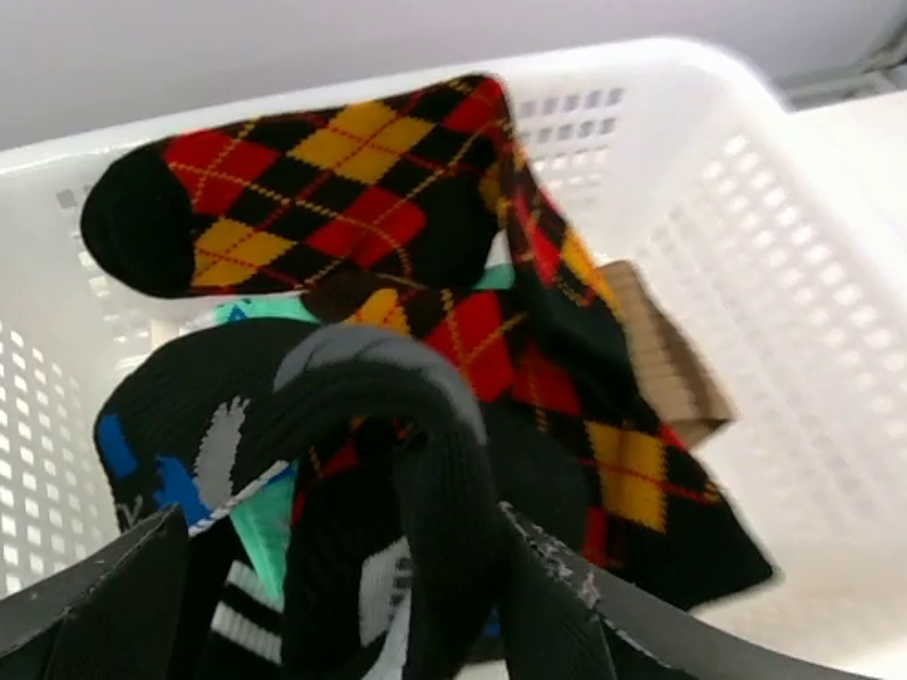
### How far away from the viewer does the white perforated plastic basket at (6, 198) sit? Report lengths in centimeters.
about 26.7 centimetres

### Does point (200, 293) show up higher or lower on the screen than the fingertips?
higher

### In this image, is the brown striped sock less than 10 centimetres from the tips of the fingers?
no

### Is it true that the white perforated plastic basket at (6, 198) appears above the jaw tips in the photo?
yes

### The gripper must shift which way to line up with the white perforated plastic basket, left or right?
left

